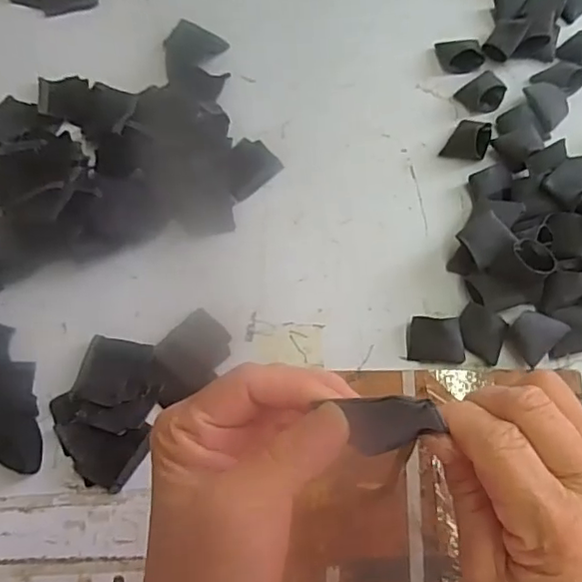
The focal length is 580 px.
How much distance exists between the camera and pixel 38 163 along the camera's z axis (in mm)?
499

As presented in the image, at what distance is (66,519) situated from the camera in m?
0.425

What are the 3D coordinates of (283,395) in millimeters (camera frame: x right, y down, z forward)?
(-2, 40, 215)

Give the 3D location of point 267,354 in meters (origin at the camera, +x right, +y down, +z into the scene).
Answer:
(-0.017, 0.053, 0.464)

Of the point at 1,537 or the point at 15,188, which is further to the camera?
the point at 15,188

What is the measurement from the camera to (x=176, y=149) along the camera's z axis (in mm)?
536

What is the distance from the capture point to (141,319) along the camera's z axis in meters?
0.489

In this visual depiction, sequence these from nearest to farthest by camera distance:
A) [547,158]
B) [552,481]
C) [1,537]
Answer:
[552,481]
[1,537]
[547,158]

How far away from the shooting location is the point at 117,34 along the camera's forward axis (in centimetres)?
62.4

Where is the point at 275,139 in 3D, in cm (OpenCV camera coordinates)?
(-1.2, -13.7, 55.5)

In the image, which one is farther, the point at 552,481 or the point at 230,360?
the point at 230,360

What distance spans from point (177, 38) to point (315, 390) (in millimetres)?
505

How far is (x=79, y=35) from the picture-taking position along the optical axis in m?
0.629

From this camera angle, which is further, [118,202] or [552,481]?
[118,202]

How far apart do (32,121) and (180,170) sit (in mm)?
150

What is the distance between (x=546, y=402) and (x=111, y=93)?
519mm

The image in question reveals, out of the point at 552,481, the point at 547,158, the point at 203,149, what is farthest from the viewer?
the point at 203,149

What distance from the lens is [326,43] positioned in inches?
23.88

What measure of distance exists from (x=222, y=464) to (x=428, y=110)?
44.7 cm

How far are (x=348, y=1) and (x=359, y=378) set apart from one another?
0.410m

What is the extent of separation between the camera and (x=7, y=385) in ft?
1.451

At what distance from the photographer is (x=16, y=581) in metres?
0.412

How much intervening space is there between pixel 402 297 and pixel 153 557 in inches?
12.43
